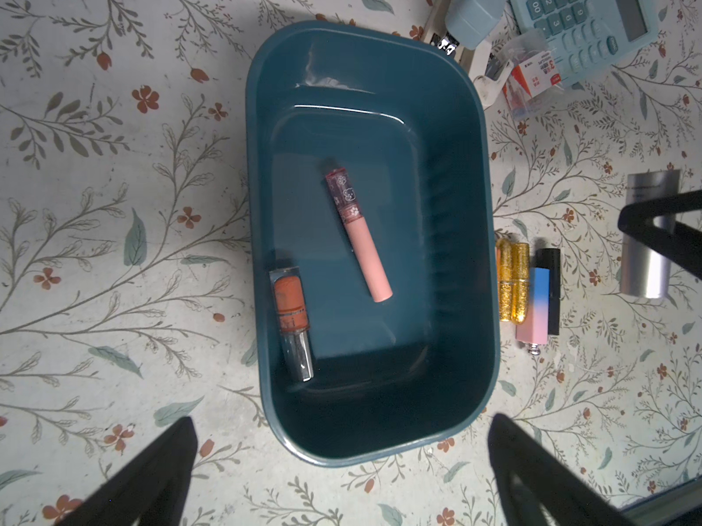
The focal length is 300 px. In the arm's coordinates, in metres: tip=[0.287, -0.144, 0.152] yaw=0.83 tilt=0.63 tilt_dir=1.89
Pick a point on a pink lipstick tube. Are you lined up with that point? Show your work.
Pink lipstick tube: pixel (358, 237)
Where the gripper would land, going straight down: (282, 353)
Offset right in the picture: about 0.056 m
Offset up in the picture: about 0.078 m
Picture right, in the arm's axes = (cos(yaw), sin(yaw)) = (cos(0.83), sin(0.83)) = (0.675, 0.738)
Picture up, in the arm's axes = (-sin(yaw), cos(yaw)) = (-0.738, 0.675)
Move = offset right * picture right + offset up * picture up = 0.056 * (0.675, 0.738) + 0.078 * (-0.738, 0.675) = (-0.020, 0.094) m
Target = tip + move = (0.287, -0.144) + (-0.020, 0.094) = (0.267, -0.050) m
Length of the move = sqrt((-0.020)^2 + 0.094^2) = 0.096 m
Lined up (within 0.02 m)? 0.096 >= 0.02, so no
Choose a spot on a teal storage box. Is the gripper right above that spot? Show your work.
Teal storage box: pixel (442, 227)
Where the gripper would land, going straight down: (282, 353)
Offset right in the picture: about 0.131 m
Offset up in the picture: about 0.089 m
Picture right, in the arm's axes = (cos(yaw), sin(yaw)) = (cos(0.83), sin(0.83)) = (0.675, 0.738)
Picture up, in the arm's axes = (-sin(yaw), cos(yaw)) = (-0.738, 0.675)
Move = offset right * picture right + offset up * picture up = 0.131 * (0.675, 0.738) + 0.089 * (-0.738, 0.675) = (0.023, 0.157) m
Target = tip + move = (0.287, -0.144) + (0.023, 0.157) = (0.310, 0.013) m
Length of the move = sqrt(0.023^2 + 0.157^2) = 0.159 m
Lined up (within 0.02 m)? 0.159 >= 0.02, so no
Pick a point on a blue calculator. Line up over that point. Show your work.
Blue calculator: pixel (579, 30)
Where the gripper would land, going straight down: (282, 353)
Offset right in the picture: about 0.307 m
Offset up in the picture: about 0.297 m
Picture right, in the arm's axes = (cos(yaw), sin(yaw)) = (cos(0.83), sin(0.83)) = (0.675, 0.738)
Picture up, in the arm's axes = (-sin(yaw), cos(yaw)) = (-0.738, 0.675)
Move = offset right * picture right + offset up * picture up = 0.307 * (0.675, 0.738) + 0.297 * (-0.738, 0.675) = (-0.012, 0.427) m
Target = tip + move = (0.287, -0.144) + (-0.012, 0.427) = (0.275, 0.283) m
Length of the move = sqrt((-0.012)^2 + 0.427^2) = 0.427 m
Lined up before the move (within 0.02 m)? 0.427 >= 0.02, so no
